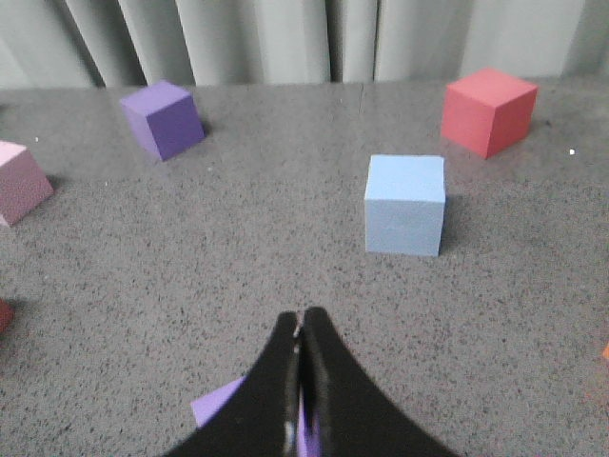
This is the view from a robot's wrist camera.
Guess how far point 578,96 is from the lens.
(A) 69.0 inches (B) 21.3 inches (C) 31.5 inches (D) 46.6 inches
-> (B)
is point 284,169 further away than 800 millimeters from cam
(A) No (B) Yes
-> (A)
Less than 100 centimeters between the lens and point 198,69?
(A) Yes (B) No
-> (A)
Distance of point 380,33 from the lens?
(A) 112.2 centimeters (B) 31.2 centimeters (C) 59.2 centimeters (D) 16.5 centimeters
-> (C)
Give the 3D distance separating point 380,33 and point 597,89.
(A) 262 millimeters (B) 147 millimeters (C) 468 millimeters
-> (A)
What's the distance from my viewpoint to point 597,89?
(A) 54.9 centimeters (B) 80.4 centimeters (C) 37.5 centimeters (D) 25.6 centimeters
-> (A)
